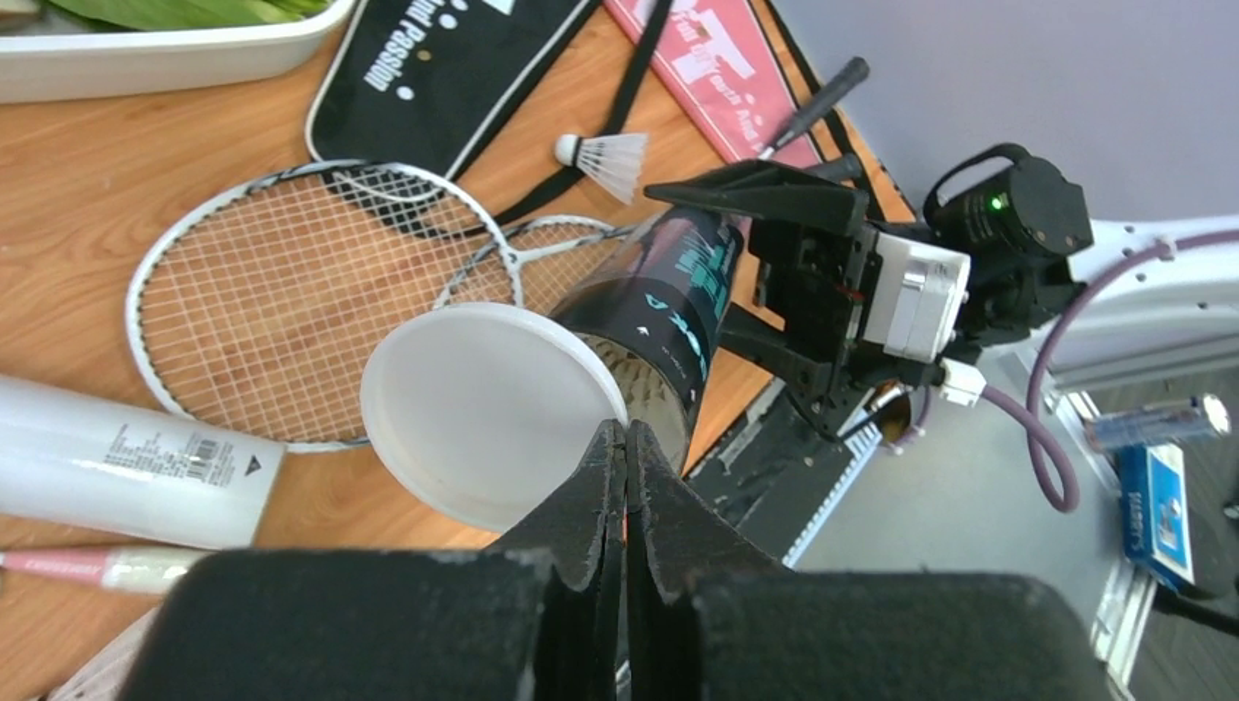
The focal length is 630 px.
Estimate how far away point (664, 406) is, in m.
0.180
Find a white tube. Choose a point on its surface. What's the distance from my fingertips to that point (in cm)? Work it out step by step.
Where the fingertips would meet: at (625, 430), depth ≈ 14.9 cm
White tube: at (117, 468), depth ≈ 30.9 cm
Forward = object depth − fingertip depth = 30.9 − 14.9 = 16.0 cm
Right of the fingertips ≈ -25.3 cm
Down from the fingertips ≈ 3.8 cm
Total distance = √(forward² + right² + down²) = √(16.0² + (-25.3)² + 3.8²) = 30.2 cm
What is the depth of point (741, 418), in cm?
58.4
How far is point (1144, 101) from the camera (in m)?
0.626
